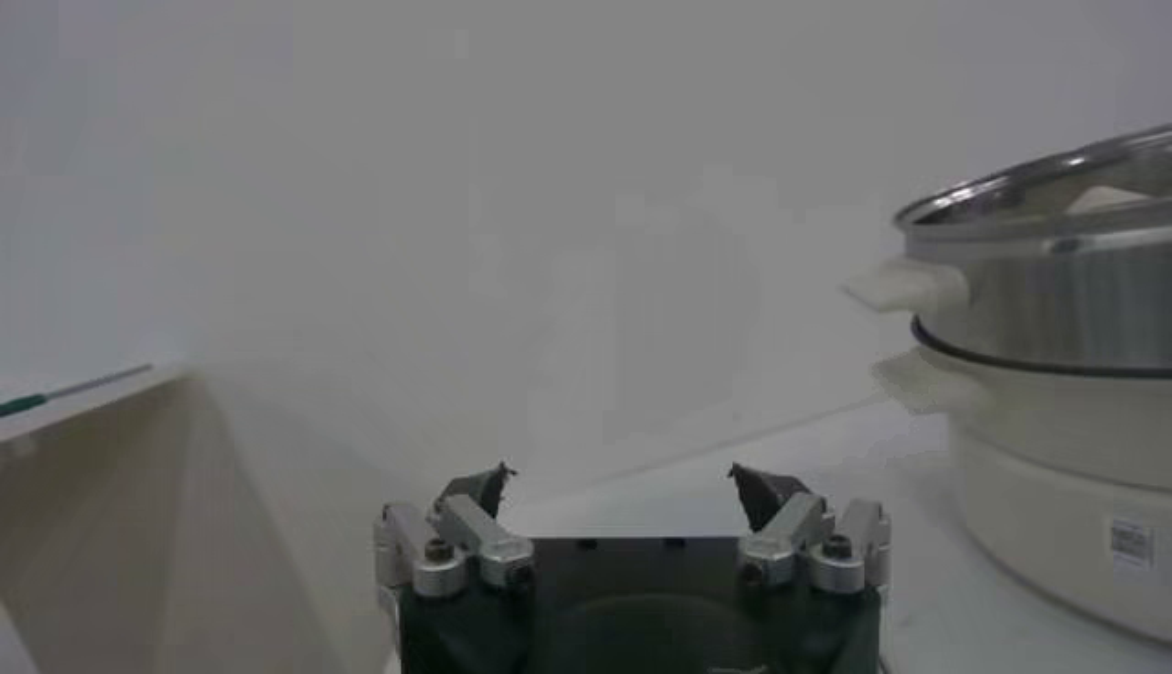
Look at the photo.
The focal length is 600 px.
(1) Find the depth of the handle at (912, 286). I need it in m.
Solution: 0.329 m
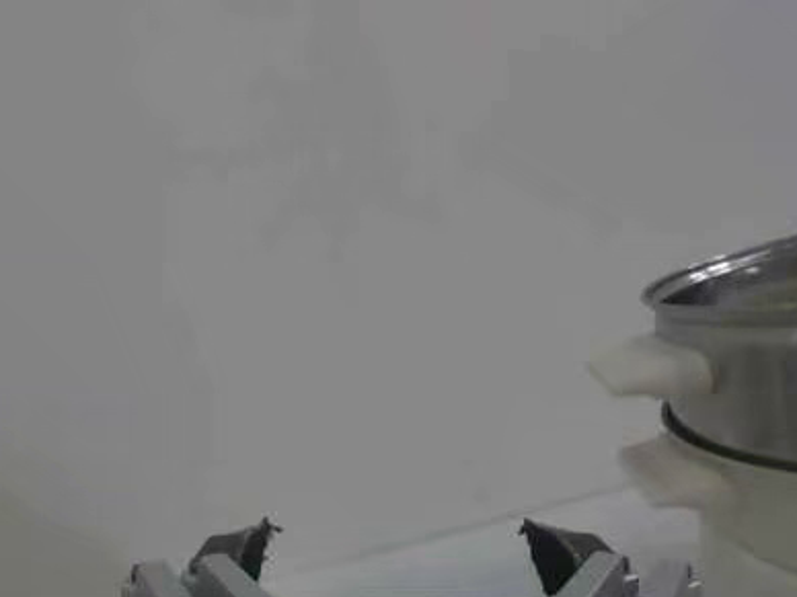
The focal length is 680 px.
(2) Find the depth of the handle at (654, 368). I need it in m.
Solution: 0.344 m
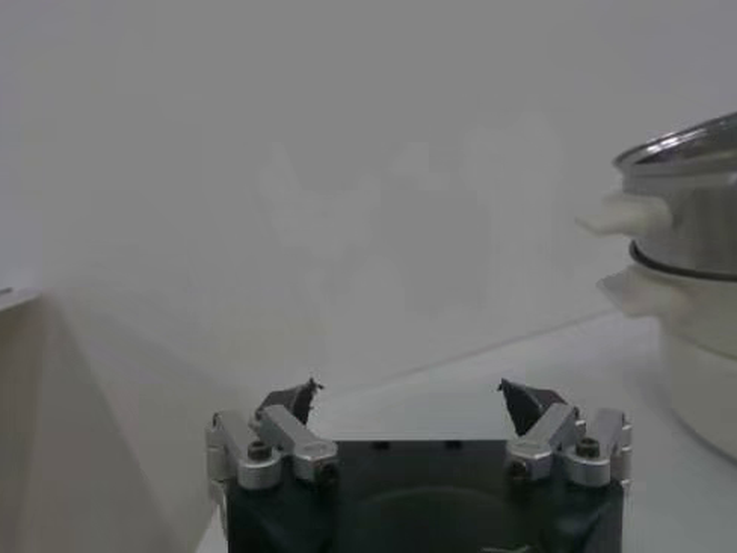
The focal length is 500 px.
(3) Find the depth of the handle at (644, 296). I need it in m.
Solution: 0.352 m
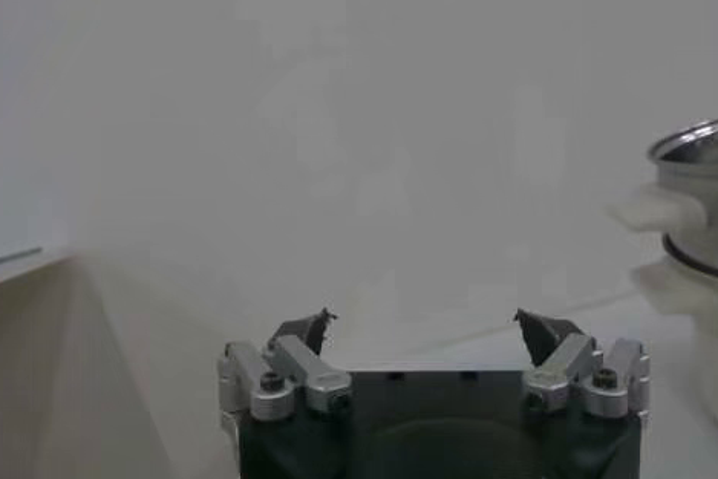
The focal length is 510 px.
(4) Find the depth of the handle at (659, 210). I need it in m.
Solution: 0.343 m
